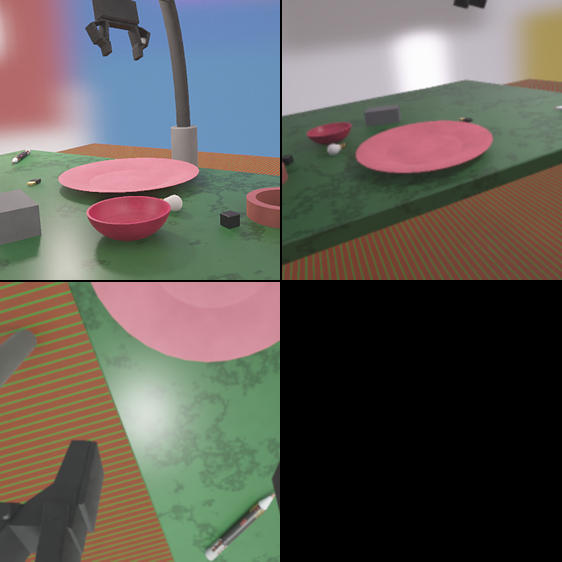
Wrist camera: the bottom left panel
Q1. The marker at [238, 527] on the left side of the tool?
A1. No.

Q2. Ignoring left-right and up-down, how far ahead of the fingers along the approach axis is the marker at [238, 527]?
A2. 12.2 cm.

